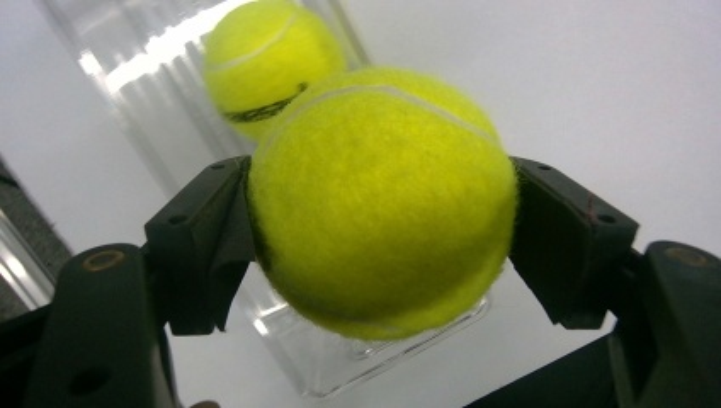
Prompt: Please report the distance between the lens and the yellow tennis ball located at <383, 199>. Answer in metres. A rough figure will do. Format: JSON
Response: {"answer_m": 0.08}

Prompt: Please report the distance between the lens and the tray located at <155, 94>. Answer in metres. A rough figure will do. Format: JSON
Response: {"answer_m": 0.21}

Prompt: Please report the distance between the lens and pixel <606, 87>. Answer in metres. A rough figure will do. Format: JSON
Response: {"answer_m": 0.23}

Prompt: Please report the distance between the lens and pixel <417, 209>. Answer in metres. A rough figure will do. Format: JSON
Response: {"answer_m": 0.08}

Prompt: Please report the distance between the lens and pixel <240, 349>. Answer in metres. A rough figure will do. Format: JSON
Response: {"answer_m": 0.24}

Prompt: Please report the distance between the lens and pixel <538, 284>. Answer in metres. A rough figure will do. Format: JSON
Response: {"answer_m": 0.09}

